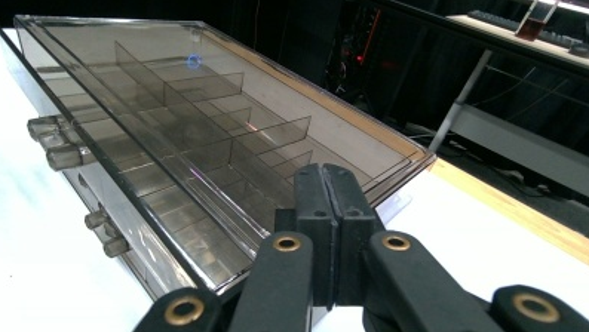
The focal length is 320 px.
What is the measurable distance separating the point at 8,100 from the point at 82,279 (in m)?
0.225

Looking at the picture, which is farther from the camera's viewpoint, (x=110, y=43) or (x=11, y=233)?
(x=110, y=43)

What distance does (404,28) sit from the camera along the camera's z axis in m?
1.726

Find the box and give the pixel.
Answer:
(163, 116)

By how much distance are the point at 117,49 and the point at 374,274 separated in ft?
0.848

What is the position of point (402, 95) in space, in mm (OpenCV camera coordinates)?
(665, -432, 1984)

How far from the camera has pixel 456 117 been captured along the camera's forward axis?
1.546 m

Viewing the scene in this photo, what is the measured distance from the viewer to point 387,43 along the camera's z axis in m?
1.823

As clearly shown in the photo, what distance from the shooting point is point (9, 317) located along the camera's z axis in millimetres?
159

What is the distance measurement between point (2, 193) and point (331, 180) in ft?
0.785

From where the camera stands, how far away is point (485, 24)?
3.764 feet

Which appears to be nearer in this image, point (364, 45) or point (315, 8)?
point (315, 8)

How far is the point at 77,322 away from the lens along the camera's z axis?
163 mm

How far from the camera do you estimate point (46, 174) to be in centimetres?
23.7

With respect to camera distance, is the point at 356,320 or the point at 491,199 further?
the point at 491,199

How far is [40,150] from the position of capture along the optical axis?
25.5cm

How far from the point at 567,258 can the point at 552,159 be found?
1.407m

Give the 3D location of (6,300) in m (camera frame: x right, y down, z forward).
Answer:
(-0.148, 0.069, 0.164)
